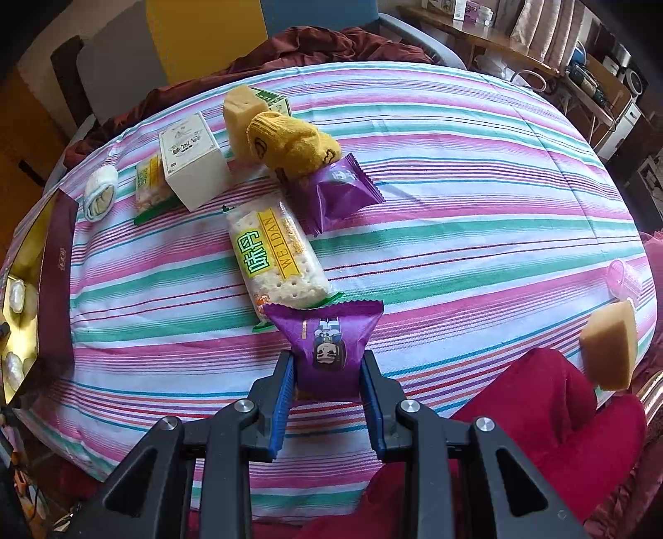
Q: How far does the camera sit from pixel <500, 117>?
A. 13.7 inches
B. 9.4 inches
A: B
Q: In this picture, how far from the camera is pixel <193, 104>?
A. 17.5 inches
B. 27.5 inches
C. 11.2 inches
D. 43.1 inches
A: C
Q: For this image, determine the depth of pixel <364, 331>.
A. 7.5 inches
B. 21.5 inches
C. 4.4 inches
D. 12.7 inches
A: C
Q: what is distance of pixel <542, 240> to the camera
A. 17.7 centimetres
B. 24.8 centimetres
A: A
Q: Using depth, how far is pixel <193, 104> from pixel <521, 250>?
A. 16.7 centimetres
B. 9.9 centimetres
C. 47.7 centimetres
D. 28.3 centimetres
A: C
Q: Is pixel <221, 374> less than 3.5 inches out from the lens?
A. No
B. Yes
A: A
